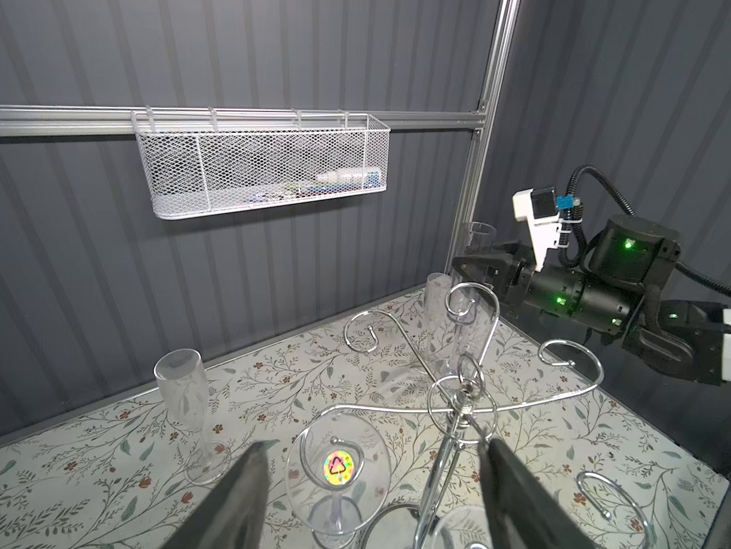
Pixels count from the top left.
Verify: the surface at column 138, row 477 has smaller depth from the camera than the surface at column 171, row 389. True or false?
False

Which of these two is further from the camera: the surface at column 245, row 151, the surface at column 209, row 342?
The surface at column 209, row 342.

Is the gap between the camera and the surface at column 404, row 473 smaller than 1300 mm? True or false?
True

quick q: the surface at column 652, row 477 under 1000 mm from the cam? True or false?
True

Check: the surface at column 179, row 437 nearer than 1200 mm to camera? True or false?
True

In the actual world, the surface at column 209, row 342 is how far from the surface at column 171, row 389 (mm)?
Around 317 mm.

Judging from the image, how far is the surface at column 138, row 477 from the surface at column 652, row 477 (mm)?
Around 856 mm.

